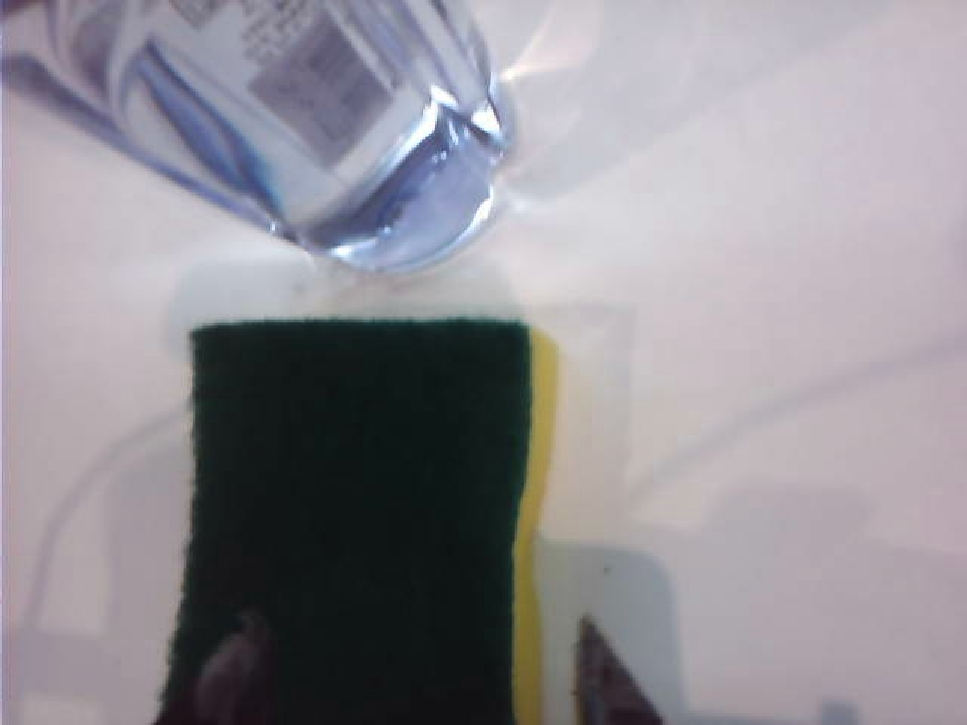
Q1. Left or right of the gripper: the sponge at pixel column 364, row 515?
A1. Left

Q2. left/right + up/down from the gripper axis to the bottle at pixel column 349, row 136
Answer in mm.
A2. Left by 15 millimeters; up by 54 millimeters

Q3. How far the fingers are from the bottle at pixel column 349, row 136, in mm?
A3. Around 76 millimeters

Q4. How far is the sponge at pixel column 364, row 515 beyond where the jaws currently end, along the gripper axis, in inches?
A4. Around 1.6 inches

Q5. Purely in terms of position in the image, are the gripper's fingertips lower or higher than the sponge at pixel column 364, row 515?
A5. Lower

